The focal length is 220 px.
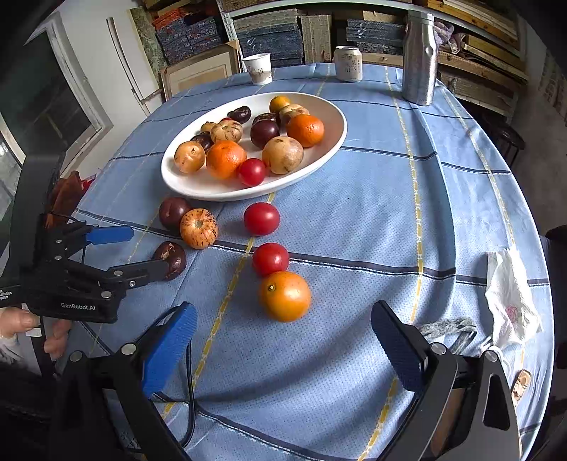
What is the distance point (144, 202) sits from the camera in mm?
283

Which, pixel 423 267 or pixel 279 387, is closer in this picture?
pixel 279 387

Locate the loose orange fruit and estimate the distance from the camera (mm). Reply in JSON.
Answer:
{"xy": [284, 296], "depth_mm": 139}

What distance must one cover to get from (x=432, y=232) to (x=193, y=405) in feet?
0.874

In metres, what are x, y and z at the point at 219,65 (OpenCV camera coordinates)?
(-0.420, -1.122, 1.006)

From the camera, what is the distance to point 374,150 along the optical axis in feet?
0.824

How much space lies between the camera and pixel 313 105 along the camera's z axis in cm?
29.2

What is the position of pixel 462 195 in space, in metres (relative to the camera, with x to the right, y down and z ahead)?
(0.211, -0.055, 0.192)

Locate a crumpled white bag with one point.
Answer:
[510, 301]

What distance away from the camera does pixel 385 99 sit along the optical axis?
1.094 feet

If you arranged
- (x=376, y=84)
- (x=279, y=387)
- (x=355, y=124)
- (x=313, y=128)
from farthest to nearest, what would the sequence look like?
(x=376, y=84), (x=355, y=124), (x=313, y=128), (x=279, y=387)

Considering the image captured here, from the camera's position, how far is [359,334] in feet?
0.479

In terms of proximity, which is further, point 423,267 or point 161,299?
point 161,299

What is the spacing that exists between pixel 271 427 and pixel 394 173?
0.280 metres

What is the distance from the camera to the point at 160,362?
0.066 m

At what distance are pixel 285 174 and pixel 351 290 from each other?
142 millimetres

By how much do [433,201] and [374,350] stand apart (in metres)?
0.166

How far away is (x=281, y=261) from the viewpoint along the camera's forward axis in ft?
0.551

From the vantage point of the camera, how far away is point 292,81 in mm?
444
